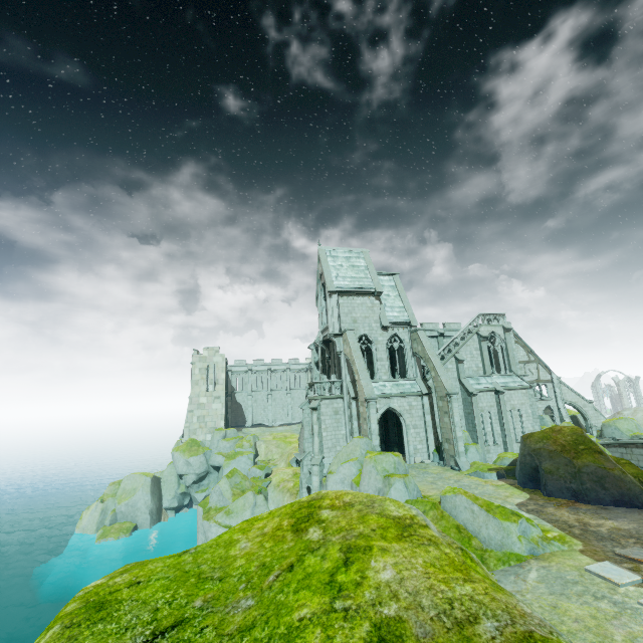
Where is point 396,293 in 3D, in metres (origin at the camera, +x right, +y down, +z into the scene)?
(7.80, -2.88, 33.50)

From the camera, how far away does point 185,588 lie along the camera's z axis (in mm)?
1429

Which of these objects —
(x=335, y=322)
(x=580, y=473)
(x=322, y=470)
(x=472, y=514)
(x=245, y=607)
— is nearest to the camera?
(x=245, y=607)

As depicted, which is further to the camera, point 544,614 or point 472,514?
point 472,514

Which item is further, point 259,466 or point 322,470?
point 259,466

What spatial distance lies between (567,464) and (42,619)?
4666 cm

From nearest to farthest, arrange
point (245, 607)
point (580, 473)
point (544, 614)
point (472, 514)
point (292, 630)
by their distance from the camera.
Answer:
1. point (292, 630)
2. point (245, 607)
3. point (544, 614)
4. point (472, 514)
5. point (580, 473)

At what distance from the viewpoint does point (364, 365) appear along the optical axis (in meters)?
25.9

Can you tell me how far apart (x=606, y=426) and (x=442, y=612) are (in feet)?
147

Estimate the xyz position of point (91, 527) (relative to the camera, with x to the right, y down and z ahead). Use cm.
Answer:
(-2600, 2338, 3641)

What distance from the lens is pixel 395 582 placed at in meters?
1.26

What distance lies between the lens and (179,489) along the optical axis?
136 feet

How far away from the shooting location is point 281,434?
2090 inches

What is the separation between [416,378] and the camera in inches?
1185

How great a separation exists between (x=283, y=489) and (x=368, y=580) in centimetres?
3191

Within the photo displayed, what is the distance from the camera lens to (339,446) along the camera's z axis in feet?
90.6

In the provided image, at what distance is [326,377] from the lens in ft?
116

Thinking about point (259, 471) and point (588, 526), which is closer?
point (588, 526)

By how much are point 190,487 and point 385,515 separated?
4783 centimetres

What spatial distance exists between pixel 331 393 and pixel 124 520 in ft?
92.6

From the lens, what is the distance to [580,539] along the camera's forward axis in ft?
41.7

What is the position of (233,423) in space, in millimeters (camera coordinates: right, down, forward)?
(-16107, 18684, 58906)

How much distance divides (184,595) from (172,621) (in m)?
0.13
